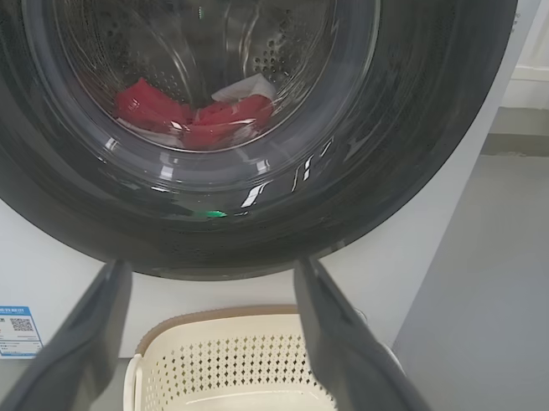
the camera and pixel (59, 169) more than 0.2 metres apart?
yes
how much further back is pixel (54, 270) compared to pixel (124, 218)
I need it in metres.
Pixel (54, 270) is 0.070 metres farther back.
How far away from the viewer does pixel (510, 317) sit, in metres?
Somewhere near 0.783 metres.
Pixel (348, 120) is how far from the camera, in metres?
It's roughly 0.394 metres from the lens.
Looking at this photo, what's the depth of pixel (147, 254), in metres?
I'd estimate 0.427 metres.
Estimate how far pixel (510, 317) lies from pixel (339, 216) in the physical scene. I need it in metres.
Somewhere around 0.534 metres.
What's the depth to pixel (339, 216), in metres?
Somewhere near 0.420 metres.
